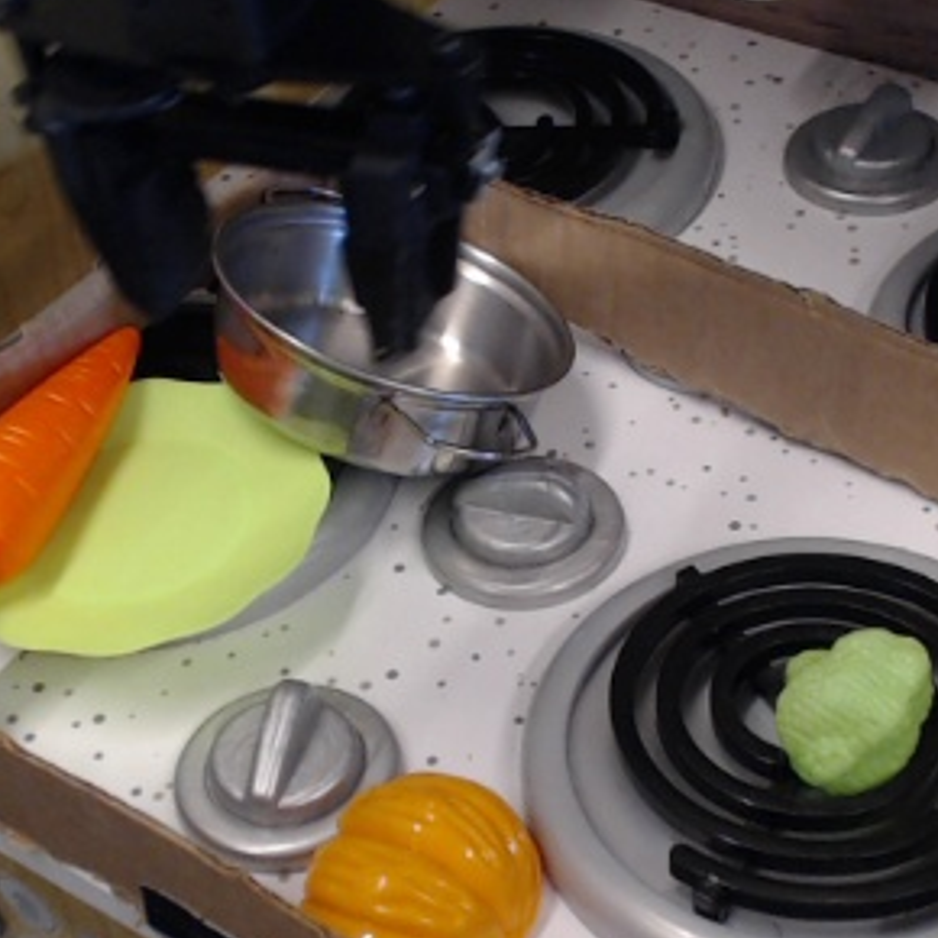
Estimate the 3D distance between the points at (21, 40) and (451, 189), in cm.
9.2
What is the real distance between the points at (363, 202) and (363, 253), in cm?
1.3
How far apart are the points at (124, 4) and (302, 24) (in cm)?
3.2
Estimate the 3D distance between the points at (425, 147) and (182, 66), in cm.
4.6
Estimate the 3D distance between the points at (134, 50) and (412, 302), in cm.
6.9
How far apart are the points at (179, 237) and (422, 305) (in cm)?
6.4
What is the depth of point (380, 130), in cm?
36.2
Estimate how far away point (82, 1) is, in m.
0.375
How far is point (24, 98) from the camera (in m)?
0.391
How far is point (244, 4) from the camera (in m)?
0.345
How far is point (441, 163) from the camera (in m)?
0.363
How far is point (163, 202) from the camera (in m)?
0.406
